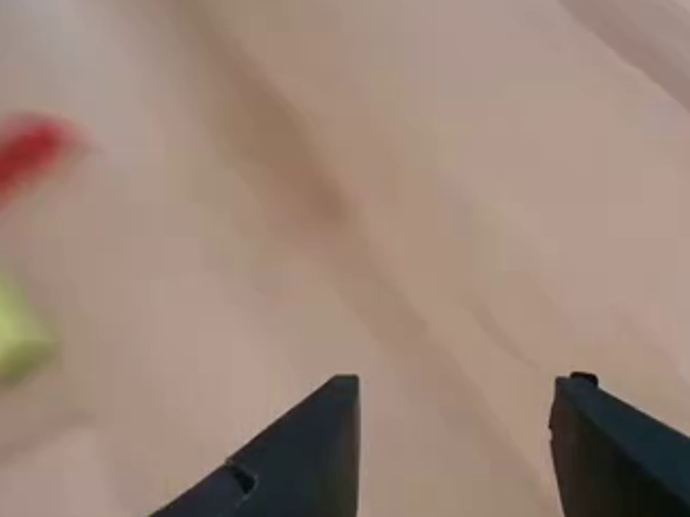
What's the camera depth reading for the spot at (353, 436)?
About 8.9cm
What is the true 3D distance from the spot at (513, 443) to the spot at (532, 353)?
About 2.6cm
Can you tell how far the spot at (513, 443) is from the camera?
About 16.7cm
